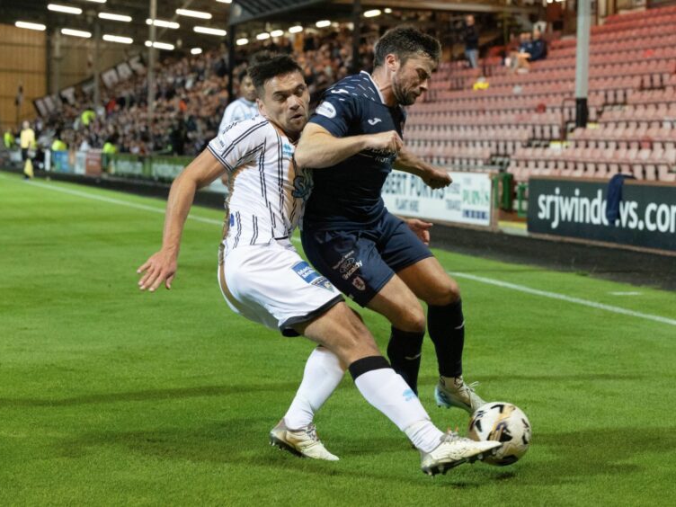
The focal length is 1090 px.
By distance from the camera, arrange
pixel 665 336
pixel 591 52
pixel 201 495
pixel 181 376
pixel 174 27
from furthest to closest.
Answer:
pixel 174 27
pixel 591 52
pixel 665 336
pixel 181 376
pixel 201 495

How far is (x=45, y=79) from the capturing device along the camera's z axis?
7162cm

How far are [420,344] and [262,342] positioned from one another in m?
2.97

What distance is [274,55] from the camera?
5.24 metres

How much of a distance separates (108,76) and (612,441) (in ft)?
218

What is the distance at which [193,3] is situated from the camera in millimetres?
50430

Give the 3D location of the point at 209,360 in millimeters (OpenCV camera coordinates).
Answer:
(-894, 745, 7591)

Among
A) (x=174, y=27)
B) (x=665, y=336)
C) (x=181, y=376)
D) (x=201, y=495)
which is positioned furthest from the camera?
(x=174, y=27)

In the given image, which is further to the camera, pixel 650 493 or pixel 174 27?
pixel 174 27

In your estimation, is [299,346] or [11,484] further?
[299,346]

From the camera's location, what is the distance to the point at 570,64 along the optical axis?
95.4ft

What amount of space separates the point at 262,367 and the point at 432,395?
1.35 meters

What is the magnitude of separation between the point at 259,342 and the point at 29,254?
7355mm

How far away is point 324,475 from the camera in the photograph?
480 cm

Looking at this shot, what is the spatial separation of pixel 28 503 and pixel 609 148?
63.0 ft

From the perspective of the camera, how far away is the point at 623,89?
25.3m

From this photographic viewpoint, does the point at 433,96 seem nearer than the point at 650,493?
No

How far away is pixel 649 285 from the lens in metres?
12.7

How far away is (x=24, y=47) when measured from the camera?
70.3m

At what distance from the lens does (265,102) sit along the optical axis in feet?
16.7

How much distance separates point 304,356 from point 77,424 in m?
2.35

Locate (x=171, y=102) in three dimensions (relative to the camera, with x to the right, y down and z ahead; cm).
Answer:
(-814, -740, 5353)

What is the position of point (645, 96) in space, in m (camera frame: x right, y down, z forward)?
(6.89, -3.51, 24.26)
